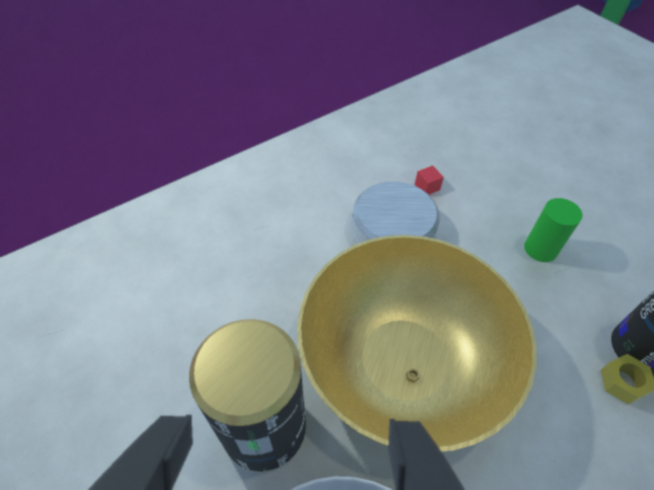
Operator: Is the can at 251,392 more in the foreground than the bowl at 422,329?
Robot: yes
Operator: distance from camera to the cylinder at 553,229? No need to be exact.
Robot: 0.44 m
Operator: The cube at 429,180 nearer to the lens than the spot at pixel 132,43?
Robot: yes
Operator: How far off is the nut at 415,372 from whoever took this picture? No need to be exact.
Robot: 0.40 m
Operator: How much distance separates the camera from the spot at pixel 428,386? No need to be exact.
Robot: 0.40 m
Operator: In terms of depth, which comes first from the camera: the spot at pixel 94,198 or the spot at pixel 200,421?
Robot: the spot at pixel 200,421
Operator: need distance the spot at pixel 621,11 to the cylinder at 553,229
No need to be exact.
Robot: 2.28 m
Operator: Which is at less depth: the spot at pixel 625,223 or the spot at pixel 621,11?
Robot: the spot at pixel 625,223
